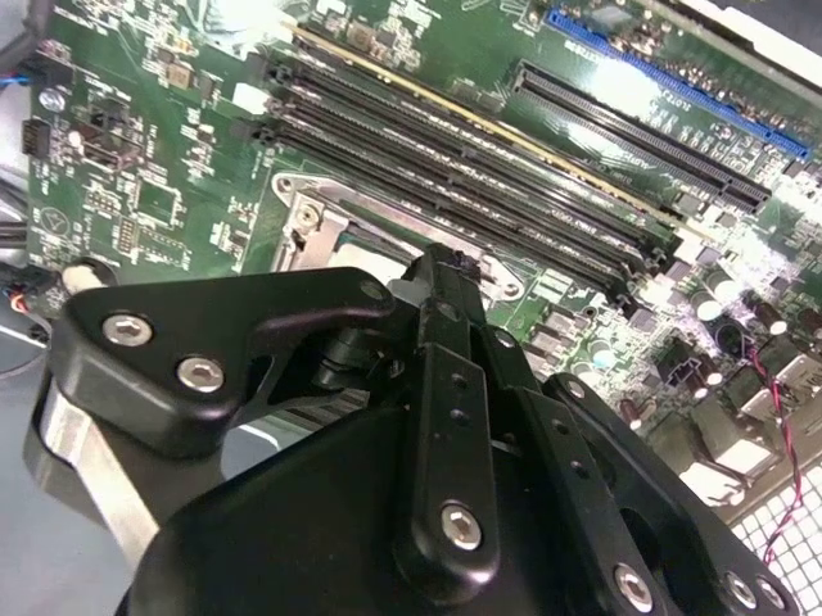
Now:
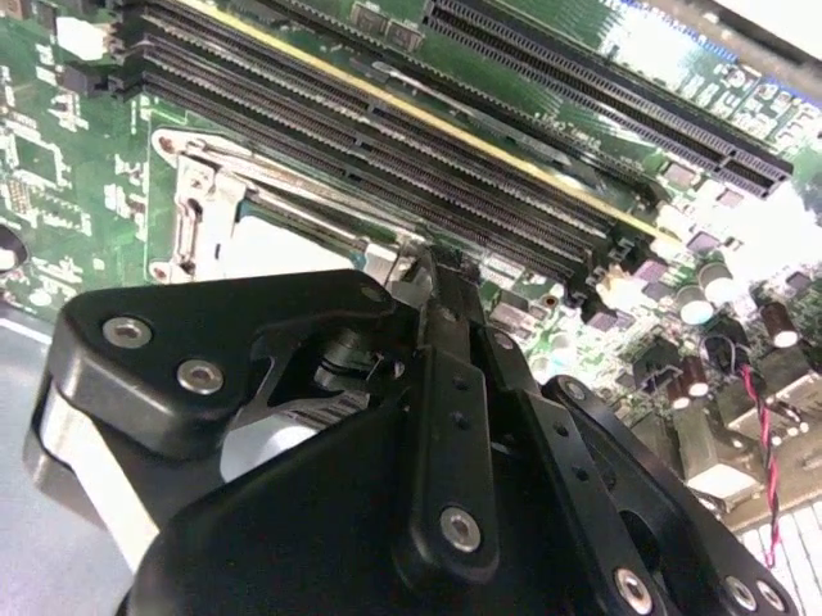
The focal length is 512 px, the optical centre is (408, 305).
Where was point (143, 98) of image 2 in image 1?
[270, 149]
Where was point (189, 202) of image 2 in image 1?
[292, 234]
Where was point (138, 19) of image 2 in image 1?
[288, 88]
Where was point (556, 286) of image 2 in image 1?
[597, 297]
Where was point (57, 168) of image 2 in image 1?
[173, 209]
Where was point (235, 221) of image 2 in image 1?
[333, 250]
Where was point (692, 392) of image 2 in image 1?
[710, 381]
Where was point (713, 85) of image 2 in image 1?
[710, 137]
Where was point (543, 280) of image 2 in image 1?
[585, 293]
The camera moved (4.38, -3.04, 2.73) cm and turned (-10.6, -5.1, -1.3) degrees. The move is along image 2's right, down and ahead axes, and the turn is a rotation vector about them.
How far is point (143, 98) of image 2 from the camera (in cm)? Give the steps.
In image 1: (270, 149)
Lens distortion: small
Without the rotation = (270, 149) rotated by (10.6, 5.1, 1.3) degrees = (314, 40)
Shift in x = 314 − 143 = 171 px
Pixels from centre = 314 − 408 = -94 px
Depth = (focal length × move right − pixels from centre × move ahead) / shift = (512 × 4.38 − (-94) × 2.73) / 171 = (2242.56 − (-256.62)) / 171 = 2499.18 / 171 = 14.6 cm
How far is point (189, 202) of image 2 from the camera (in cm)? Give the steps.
In image 1: (292, 234)
Lens distortion: small
Without the rotation = (292, 234) rotated by (10.6, 5.1, 1.3) degrees = (338, 133)
Shift in x = 338 − 189 = 149 px
Pixels from centre = 338 − 408 = -70 px
Depth = (focal length × move right − pixels from centre × move ahead) / shift = (512 × 4.38 − (-70) × 2.73) / 149 = (2242.56 − (-191.1)) / 149 = 2433.66 / 149 = 16.3 cm
